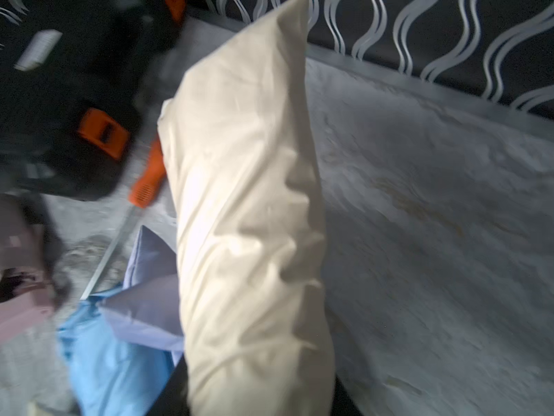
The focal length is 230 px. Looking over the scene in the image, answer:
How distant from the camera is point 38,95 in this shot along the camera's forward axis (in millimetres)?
244

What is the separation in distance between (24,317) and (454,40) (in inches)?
19.19

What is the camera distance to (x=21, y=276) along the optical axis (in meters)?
0.231

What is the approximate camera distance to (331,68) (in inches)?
10.85

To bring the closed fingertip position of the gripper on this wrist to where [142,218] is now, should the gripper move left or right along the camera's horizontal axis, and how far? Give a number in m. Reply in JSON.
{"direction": "left", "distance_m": 0.148}

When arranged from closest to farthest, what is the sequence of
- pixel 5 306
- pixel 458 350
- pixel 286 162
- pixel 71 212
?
1. pixel 286 162
2. pixel 458 350
3. pixel 5 306
4. pixel 71 212

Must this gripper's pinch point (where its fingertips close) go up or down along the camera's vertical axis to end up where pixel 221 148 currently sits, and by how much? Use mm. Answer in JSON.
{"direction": "up", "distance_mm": 65}

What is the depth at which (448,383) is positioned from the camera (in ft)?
0.561

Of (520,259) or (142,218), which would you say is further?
(142,218)

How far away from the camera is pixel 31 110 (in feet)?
0.777

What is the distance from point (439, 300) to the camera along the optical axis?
0.614 ft

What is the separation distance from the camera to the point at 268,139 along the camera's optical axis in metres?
0.066

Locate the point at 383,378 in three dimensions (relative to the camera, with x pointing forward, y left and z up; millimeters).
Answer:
(177, -76, -114)

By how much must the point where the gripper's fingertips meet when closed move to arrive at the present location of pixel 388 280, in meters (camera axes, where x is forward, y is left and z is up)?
(0.101, -0.097, -0.005)

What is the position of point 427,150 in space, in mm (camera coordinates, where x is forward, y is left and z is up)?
(226, -136, 49)

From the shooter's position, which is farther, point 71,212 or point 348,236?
point 71,212

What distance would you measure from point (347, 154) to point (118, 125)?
0.267 m

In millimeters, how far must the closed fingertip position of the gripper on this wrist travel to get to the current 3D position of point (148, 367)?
131

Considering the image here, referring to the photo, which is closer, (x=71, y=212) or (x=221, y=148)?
(x=221, y=148)

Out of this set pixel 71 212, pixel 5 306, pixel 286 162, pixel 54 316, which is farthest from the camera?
pixel 71 212

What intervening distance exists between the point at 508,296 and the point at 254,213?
0.701 ft

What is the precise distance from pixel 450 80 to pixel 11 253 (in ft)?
1.647

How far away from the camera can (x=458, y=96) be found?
0.245 metres

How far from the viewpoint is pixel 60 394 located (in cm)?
21.0

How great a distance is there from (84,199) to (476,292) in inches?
15.51

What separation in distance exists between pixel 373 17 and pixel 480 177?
0.608ft

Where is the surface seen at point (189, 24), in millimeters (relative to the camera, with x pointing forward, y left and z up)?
(357, 142, 275)
